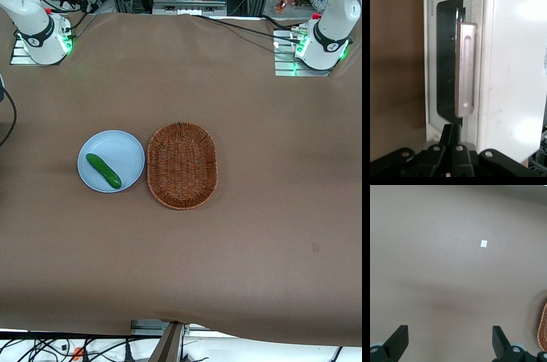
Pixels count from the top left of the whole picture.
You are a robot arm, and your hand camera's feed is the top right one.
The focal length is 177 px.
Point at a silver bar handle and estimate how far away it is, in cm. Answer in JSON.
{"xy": [466, 68], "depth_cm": 24.4}
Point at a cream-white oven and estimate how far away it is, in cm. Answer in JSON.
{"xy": [510, 61], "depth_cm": 28.0}
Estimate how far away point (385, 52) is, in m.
0.35
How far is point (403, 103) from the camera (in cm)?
39.7
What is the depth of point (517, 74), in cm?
29.8
